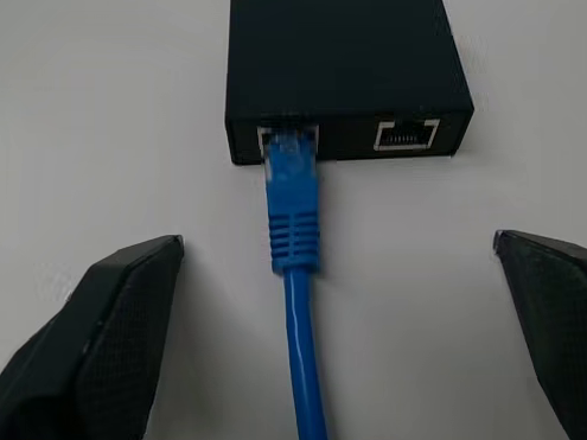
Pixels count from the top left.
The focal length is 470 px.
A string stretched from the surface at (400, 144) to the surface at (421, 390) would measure 5.5 cm.
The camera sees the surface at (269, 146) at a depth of 10.6 cm.
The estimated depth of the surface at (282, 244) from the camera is 9.8 cm.
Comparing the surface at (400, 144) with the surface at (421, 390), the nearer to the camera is the surface at (421, 390).
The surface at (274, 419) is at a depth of 8.8 cm.
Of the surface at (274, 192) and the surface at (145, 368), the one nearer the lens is the surface at (145, 368).
